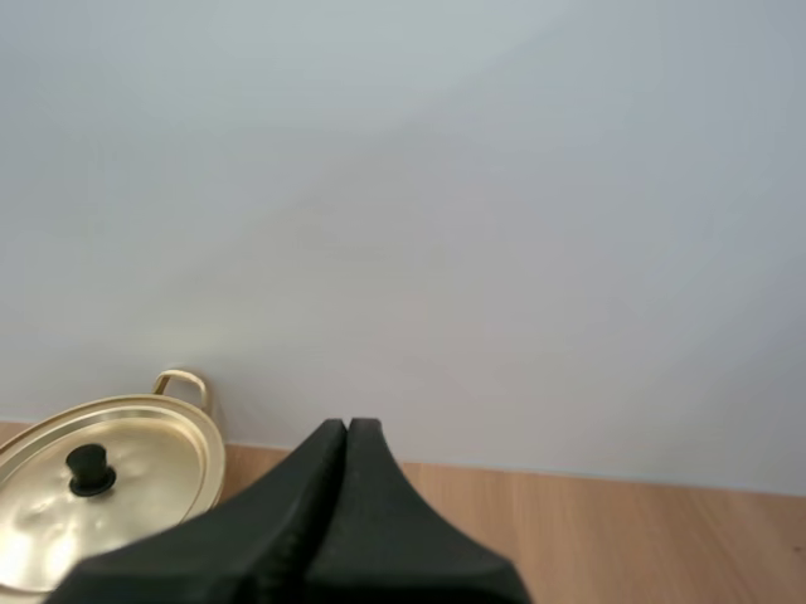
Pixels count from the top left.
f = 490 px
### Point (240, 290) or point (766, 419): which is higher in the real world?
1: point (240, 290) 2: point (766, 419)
1

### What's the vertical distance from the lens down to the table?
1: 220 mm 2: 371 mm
2

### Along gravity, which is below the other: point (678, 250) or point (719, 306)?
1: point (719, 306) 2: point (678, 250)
1

